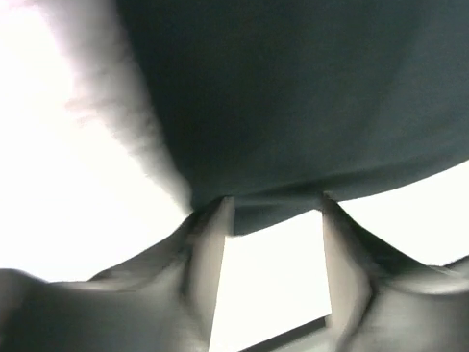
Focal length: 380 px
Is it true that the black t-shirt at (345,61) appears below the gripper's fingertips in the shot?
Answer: No.
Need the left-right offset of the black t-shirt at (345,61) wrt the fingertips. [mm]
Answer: 25 mm to the right.
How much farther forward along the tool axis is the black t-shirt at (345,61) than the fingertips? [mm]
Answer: About 24 mm.
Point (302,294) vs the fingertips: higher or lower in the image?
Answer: Lower.
